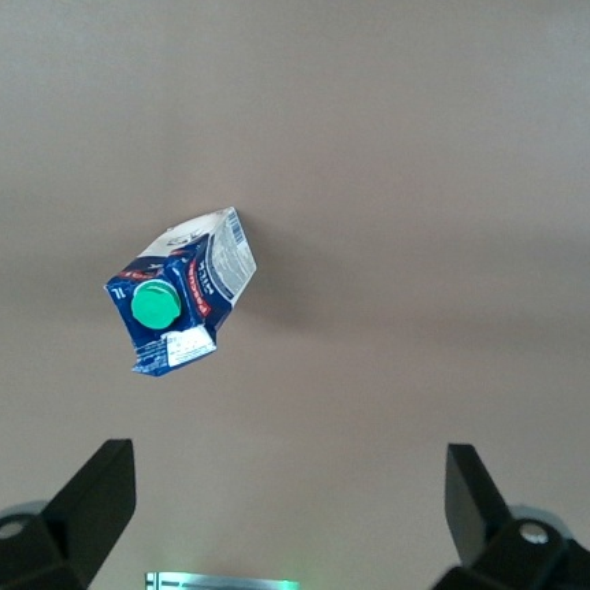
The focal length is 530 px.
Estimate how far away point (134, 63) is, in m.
0.50
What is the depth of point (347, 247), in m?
0.55
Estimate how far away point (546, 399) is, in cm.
60.0
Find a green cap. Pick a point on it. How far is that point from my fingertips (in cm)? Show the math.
Where the fingertips would meet: at (295, 456), depth ~ 16.4 cm
Green cap: at (155, 299), depth ~ 35.6 cm
Ahead = object depth - fingertip depth = 35.6 - 16.4 = 19.2 cm
Right of the fingertips ~ -10.7 cm
Down from the fingertips ~ -3.6 cm
Distance = sqrt(ahead**2 + right**2 + down**2) = sqrt(19.2**2 + (-10.7)**2 + (-3.6)**2) = 22.3 cm
